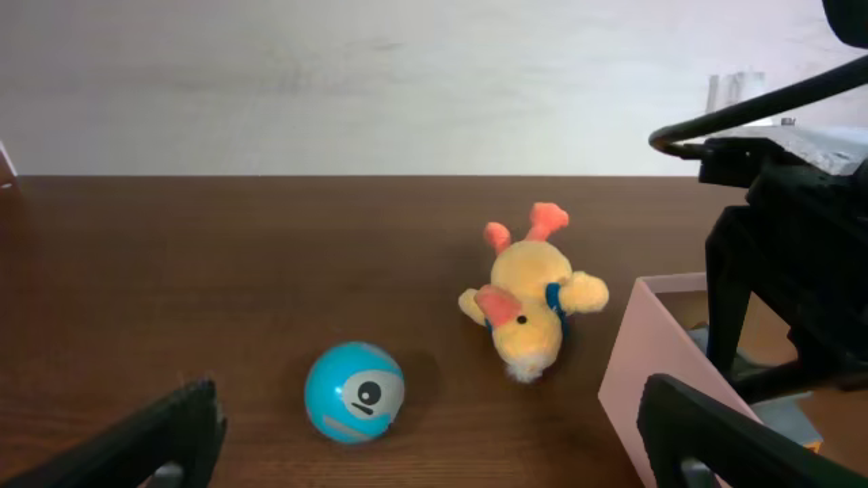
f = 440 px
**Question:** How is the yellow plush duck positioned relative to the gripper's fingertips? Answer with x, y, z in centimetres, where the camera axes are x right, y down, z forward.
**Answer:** (6.3, 0.9, 21.8)

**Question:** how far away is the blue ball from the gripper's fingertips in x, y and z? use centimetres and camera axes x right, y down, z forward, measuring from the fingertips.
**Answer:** (-4.3, 4.4, 14.5)

